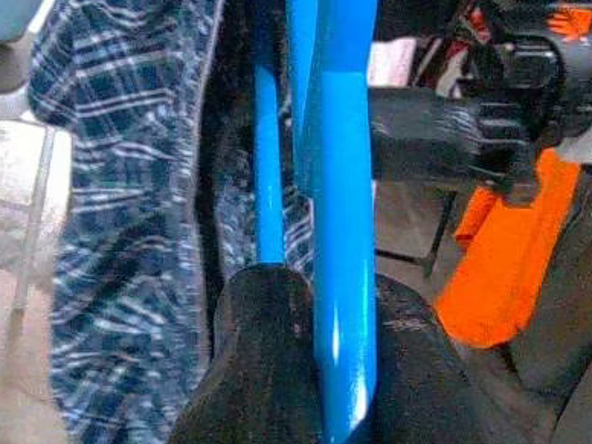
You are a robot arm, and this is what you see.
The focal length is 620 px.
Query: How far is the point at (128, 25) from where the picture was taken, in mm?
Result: About 212 millimeters.
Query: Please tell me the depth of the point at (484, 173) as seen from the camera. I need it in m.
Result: Around 0.187 meters.
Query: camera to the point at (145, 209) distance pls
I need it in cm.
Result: The depth is 22.8 centimeters.
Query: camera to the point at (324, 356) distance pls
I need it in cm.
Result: It's about 6.6 centimeters away.
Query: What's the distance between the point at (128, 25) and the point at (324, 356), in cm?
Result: 17.7 centimeters or so.
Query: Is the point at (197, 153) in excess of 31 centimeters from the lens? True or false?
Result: False
